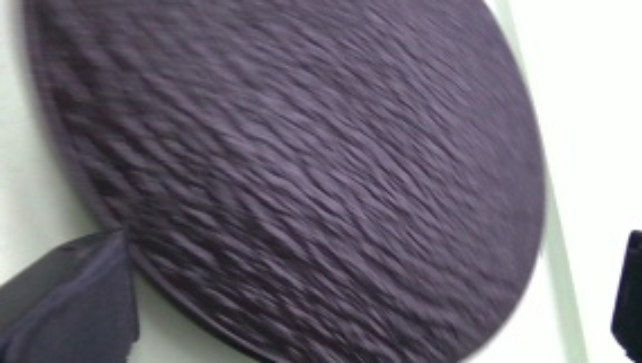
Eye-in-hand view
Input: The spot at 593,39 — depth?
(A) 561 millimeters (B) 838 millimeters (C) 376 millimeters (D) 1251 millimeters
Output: (C) 376 millimeters
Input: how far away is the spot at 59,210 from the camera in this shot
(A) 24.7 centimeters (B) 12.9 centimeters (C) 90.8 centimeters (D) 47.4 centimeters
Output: (B) 12.9 centimeters
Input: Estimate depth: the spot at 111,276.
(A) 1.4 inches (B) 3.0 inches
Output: (B) 3.0 inches
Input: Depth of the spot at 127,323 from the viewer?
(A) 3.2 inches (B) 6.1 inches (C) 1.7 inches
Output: (A) 3.2 inches
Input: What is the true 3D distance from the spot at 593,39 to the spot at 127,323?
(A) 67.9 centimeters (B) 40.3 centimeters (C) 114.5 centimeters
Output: (B) 40.3 centimeters
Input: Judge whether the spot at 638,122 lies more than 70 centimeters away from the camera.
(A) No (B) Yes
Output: (A) No
